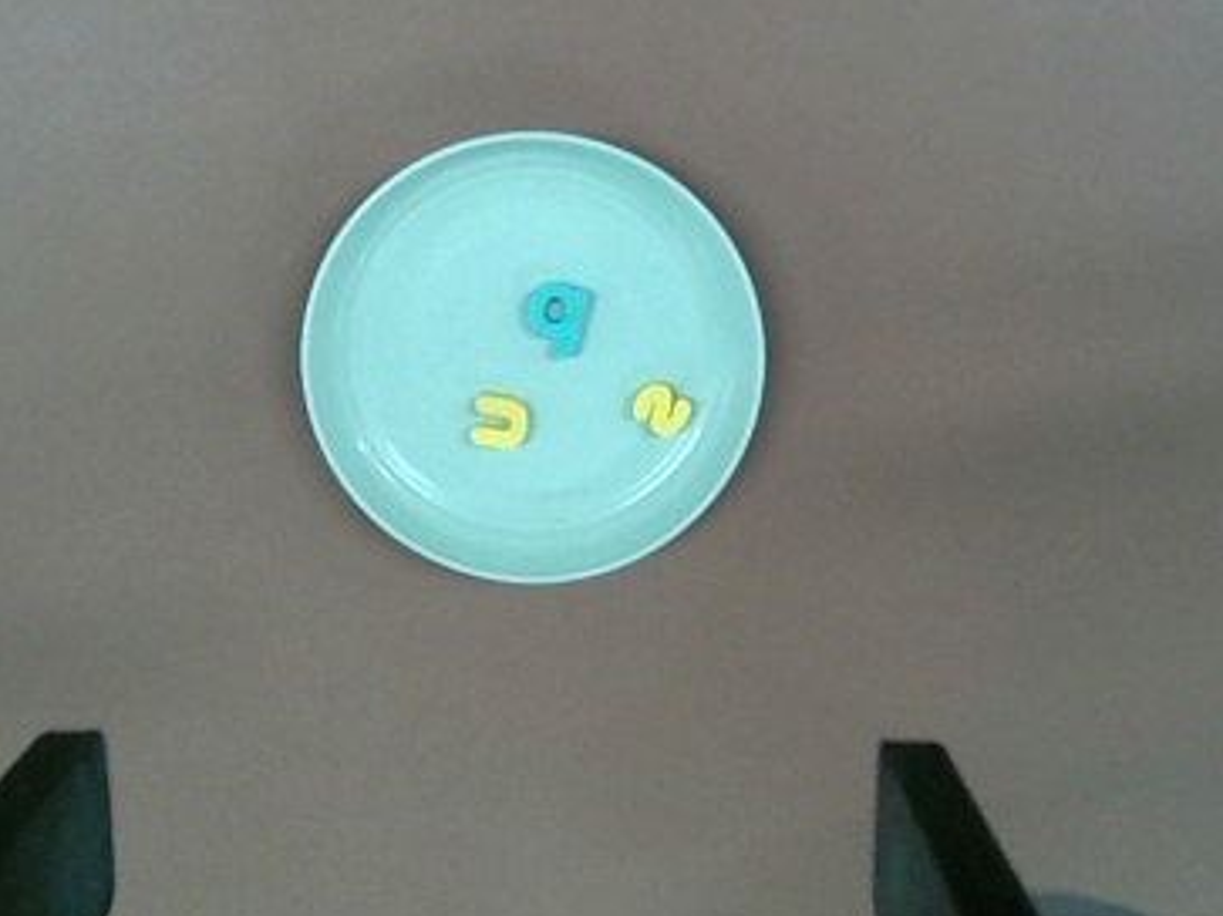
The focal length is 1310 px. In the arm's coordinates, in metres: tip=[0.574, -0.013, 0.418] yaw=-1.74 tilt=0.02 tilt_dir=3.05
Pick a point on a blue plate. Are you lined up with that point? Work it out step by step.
Blue plate: pixel (534, 321)
Where the gripper would land: (555, 300)
Error right in the picture ~ -0.010 m
Error up in the picture ~ -0.010 m
Picture right, in the arm's axes = (cos(yaw), sin(yaw)) = (cos(-1.74), sin(-1.74)) = (-0.168, -0.986)
Picture up, in the arm's axes = (-sin(yaw), cos(yaw)) = (0.986, -0.168)
Move = error right * picture right + error up * picture up = -0.010 * (-0.168, -0.986) + (-0.010) * (0.986, -0.168) = (-0.008, 0.012) m
New position = tip + move = (0.574, -0.013) + (-0.008, 0.012) = (0.566, -0.001) m
Length of the move = sqrt((-0.008)**2 + 0.012**2) = 0.014 m
Lined up (within 0.02 m)? 0.014 < 0.02, so yes
